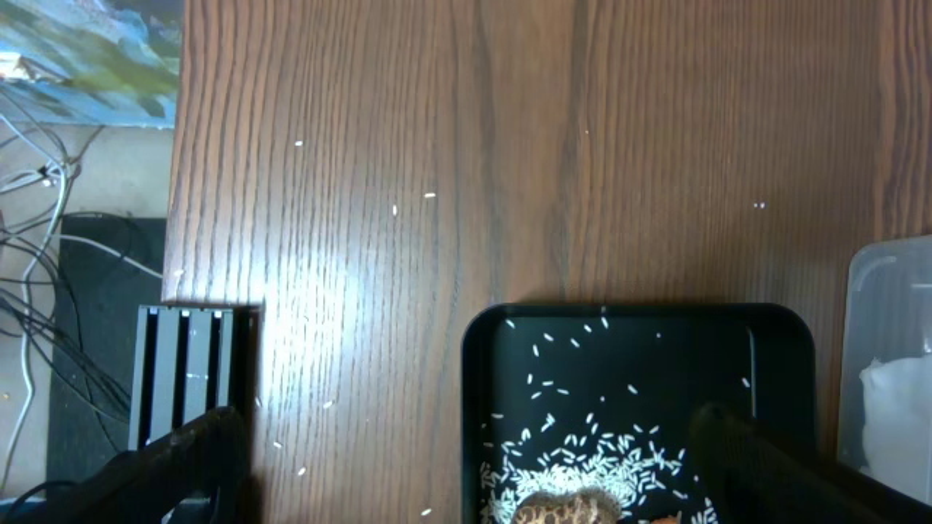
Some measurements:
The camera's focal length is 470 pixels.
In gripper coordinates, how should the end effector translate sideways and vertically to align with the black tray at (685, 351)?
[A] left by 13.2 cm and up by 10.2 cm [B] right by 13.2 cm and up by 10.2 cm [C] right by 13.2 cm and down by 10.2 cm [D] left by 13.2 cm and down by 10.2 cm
C
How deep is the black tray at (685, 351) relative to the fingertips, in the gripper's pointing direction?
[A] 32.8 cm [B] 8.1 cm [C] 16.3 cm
C
